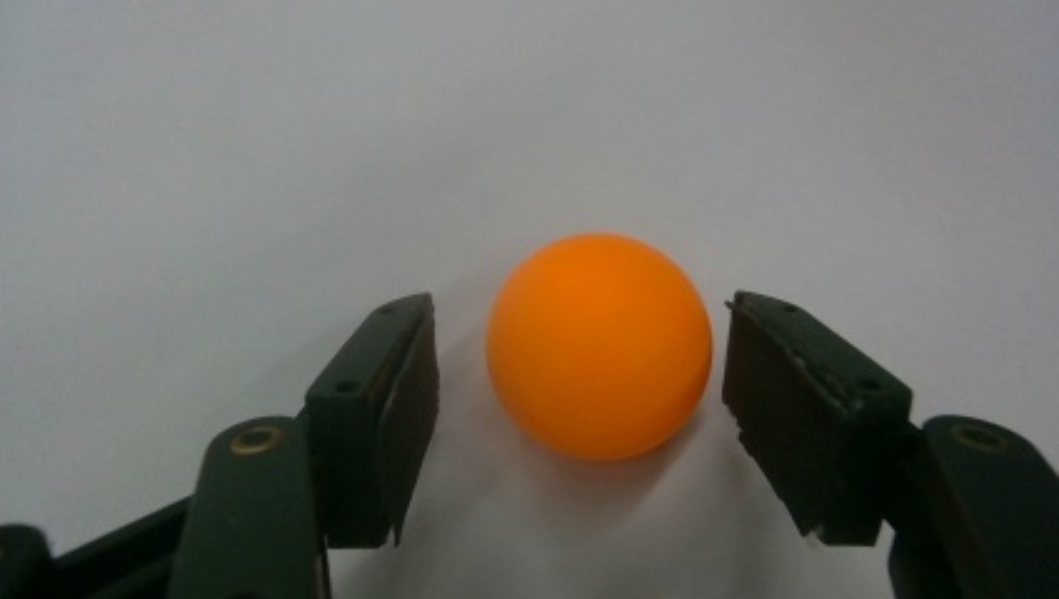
Would a 2 inches slot accommodate the orange ball widthwise? Format: JSON

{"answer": true}

